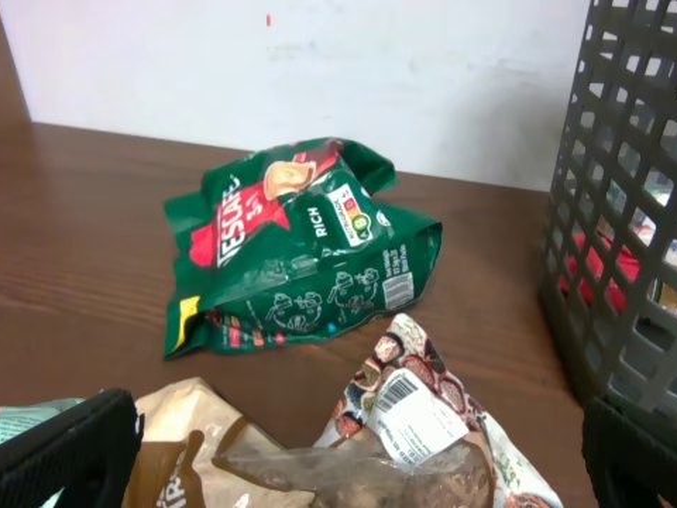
Q1. Suppose the picture is mirrored left-to-right. Is the brown packet near 198,429 then to the left or right of the green pack near 305,260?
(1) left
(2) right
A1. (2) right

Q2. If every pixel's y is replaced by the image height minus y, which side of the green pack near 305,260 does the brown packet near 198,429 land on, left or right?
(1) left
(2) right
A2. (1) left

